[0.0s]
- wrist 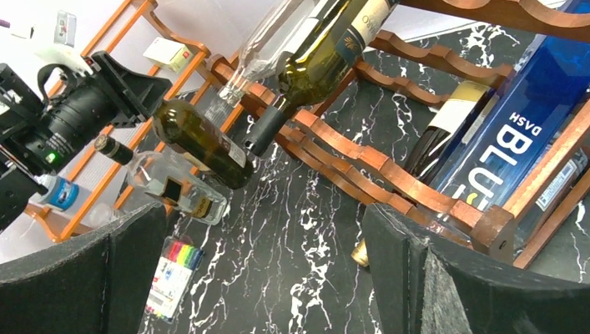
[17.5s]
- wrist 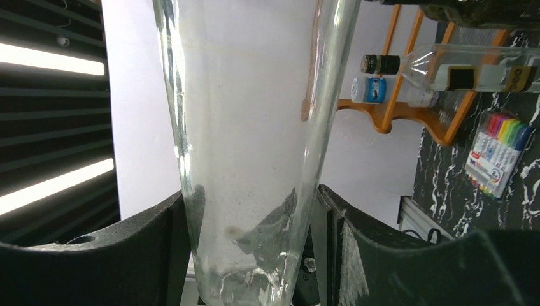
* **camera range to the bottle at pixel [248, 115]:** 8.4 cm.
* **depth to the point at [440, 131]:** 65.1 cm.
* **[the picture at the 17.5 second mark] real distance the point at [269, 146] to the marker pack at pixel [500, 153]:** 57.0 cm.
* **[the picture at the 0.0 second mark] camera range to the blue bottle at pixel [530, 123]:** 35.5 cm.
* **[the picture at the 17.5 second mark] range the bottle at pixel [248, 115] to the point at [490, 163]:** 59.1 cm.
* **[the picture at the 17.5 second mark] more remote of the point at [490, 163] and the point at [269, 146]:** The point at [490, 163].
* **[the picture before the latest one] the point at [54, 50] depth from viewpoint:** 39.1 cm.
